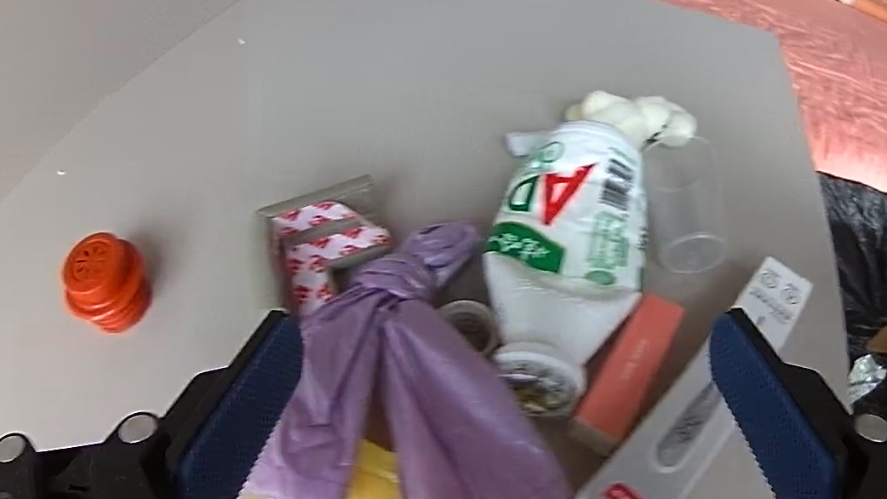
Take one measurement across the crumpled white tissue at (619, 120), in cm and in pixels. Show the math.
True size ≈ 7.7 cm
Endpoints: (564, 115), (696, 127)
Apparent size = √((696 - 564)² + (127 - 115)²) = 133 px
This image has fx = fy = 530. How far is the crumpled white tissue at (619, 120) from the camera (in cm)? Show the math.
Depth = focal length × true size / apparent size = 530 × 7.7 / 133 = 30.7 cm
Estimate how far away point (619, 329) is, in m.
0.197
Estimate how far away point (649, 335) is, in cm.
19.1
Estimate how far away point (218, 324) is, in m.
0.196
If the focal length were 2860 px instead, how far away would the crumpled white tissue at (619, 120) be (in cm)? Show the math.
Depth = focal length × true size / apparent size = 2860 × 7.7 / 133 = 165.6 cm
